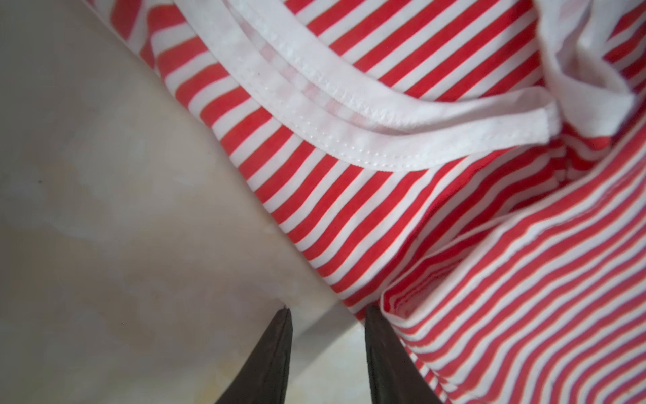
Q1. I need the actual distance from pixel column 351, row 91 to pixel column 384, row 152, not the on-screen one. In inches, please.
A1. 0.9

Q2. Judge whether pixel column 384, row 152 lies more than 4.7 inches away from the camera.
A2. No

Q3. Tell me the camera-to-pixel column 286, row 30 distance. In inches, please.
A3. 2.9

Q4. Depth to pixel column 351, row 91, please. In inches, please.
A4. 3.1

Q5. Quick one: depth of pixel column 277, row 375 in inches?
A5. 2.8

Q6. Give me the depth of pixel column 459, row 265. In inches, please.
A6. 3.2

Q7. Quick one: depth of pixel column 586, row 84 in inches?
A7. 2.8

